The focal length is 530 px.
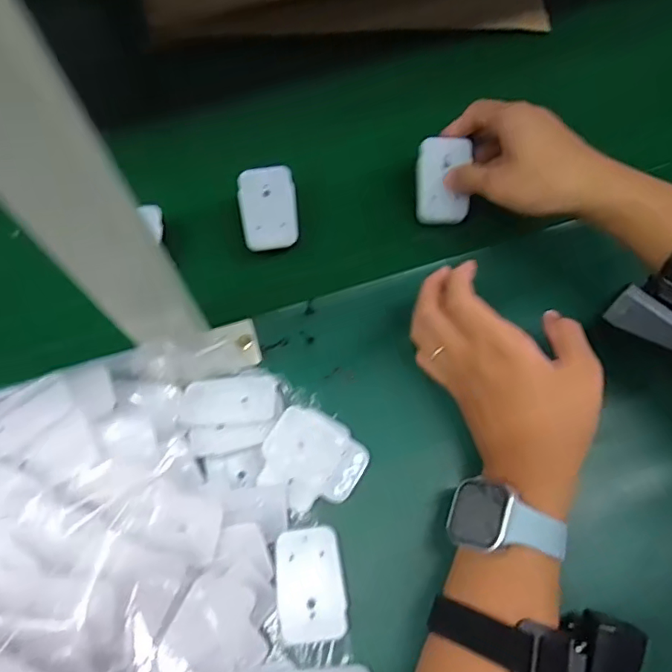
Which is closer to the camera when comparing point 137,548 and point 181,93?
point 137,548

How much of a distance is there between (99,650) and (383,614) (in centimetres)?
16.8

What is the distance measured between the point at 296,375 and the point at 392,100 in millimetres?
445

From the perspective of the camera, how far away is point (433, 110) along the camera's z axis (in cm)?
66.5

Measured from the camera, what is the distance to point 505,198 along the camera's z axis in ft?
1.344

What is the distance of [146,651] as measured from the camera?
0.257 metres

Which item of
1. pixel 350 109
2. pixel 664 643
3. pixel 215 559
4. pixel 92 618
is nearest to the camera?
pixel 92 618

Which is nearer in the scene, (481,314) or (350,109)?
(481,314)

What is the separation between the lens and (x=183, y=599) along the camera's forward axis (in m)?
0.325

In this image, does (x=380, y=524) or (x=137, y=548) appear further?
(x=380, y=524)

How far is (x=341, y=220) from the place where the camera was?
764 millimetres

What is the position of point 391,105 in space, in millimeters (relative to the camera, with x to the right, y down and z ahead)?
(72, -298, 690)

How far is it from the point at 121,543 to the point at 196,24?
673mm

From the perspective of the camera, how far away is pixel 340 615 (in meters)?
0.342

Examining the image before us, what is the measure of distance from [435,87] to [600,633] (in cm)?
58.9

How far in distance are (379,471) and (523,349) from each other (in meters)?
0.129

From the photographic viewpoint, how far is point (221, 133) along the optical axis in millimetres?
760

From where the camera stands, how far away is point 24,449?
32.3cm

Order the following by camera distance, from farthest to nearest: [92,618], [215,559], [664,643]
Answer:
[664,643], [215,559], [92,618]

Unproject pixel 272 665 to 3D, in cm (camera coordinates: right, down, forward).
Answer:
(-4.0, 20.7, 33.5)

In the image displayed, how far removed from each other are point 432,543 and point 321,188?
55.1 centimetres

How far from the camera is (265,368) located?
41.0 centimetres

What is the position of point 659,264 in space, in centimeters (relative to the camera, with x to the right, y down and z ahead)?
(21.2, -4.7, 34.8)
